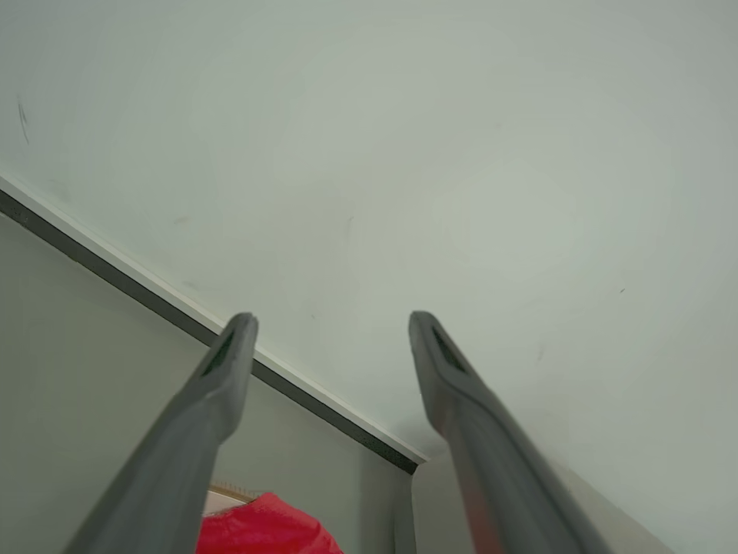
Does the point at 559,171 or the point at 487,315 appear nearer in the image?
the point at 559,171

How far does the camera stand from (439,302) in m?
0.67

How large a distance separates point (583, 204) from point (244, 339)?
2.015ft

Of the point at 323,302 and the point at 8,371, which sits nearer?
the point at 8,371

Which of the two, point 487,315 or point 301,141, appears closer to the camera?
point 301,141

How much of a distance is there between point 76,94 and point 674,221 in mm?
891

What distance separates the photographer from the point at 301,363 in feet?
2.41

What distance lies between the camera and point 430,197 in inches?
22.60

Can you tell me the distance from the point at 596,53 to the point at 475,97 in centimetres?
14.8

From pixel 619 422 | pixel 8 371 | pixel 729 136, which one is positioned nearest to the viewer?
pixel 8 371

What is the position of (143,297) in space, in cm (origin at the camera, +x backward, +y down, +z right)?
(-64.4, 3.7, -41.4)

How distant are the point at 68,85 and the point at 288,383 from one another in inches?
24.42

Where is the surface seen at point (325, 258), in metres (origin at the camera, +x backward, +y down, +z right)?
(-0.620, -0.029, -0.072)

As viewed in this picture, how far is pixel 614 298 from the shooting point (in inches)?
26.36

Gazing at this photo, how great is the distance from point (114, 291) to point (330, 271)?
0.39 meters

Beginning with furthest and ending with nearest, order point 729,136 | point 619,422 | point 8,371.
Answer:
point 619,422 > point 729,136 > point 8,371

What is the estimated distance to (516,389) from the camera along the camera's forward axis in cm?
77.4

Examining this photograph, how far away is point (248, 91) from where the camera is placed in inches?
19.44

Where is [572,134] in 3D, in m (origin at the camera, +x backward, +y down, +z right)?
(-0.539, -0.191, 0.271)

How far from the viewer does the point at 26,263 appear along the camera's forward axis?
0.54 meters

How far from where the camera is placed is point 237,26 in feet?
1.50

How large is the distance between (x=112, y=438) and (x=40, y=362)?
0.487 feet

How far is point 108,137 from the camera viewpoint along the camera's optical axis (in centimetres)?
51.2
